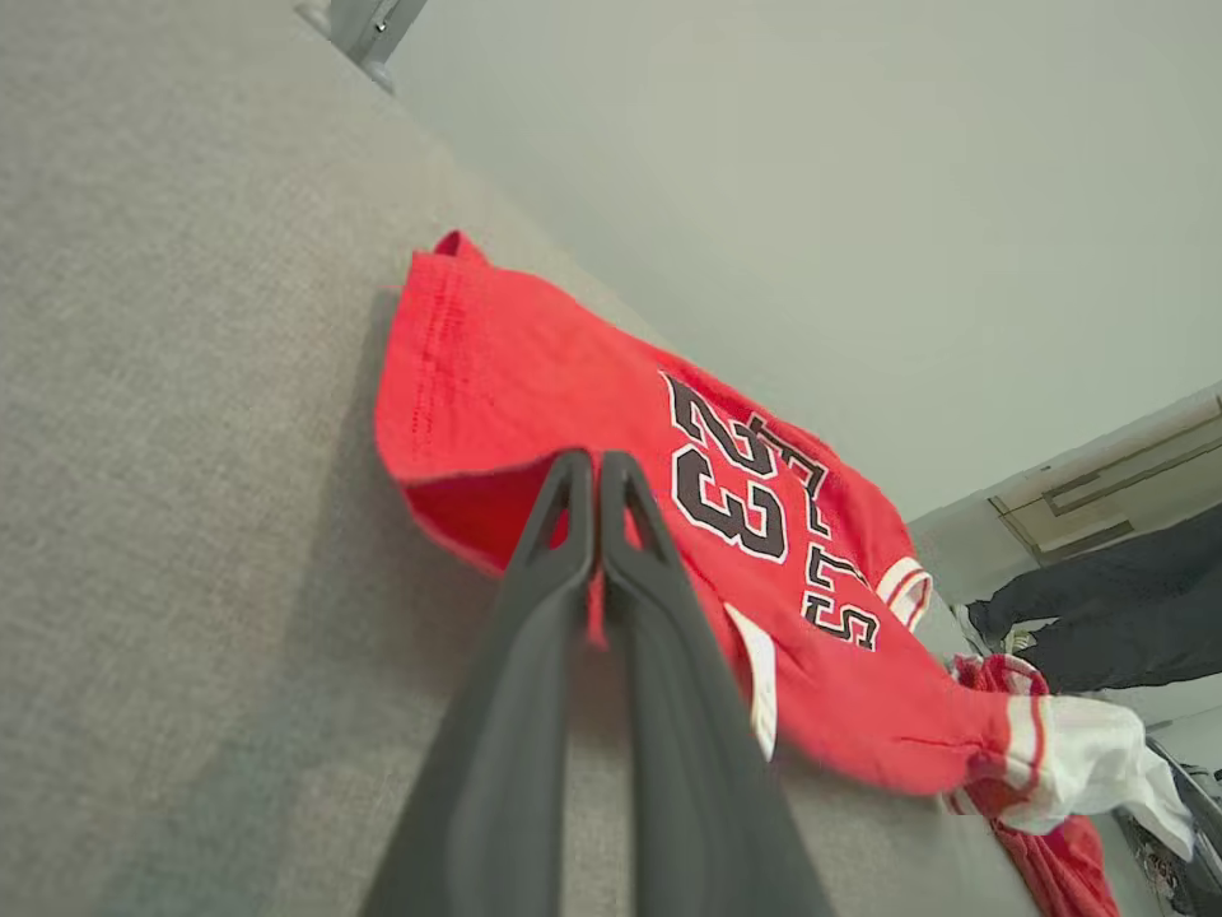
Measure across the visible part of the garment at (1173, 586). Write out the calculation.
Physical size: about 37.5 cm
Edges: (1150, 532), (1210, 674)
Size in the image = sqrt((1210 - 1150)^2 + (674 - 532)^2) = 154 px
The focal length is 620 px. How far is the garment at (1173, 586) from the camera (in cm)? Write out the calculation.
Depth = focal length * physical size / size in the image = 620 * 37.5 / 154 = 151.0 cm
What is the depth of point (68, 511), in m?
0.124
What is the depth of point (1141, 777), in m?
0.278
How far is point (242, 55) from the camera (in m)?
0.237
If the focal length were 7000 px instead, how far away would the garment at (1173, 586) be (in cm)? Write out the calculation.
Depth = focal length * physical size / size in the image = 7000 * 37.5 / 154 = 1704.5 cm
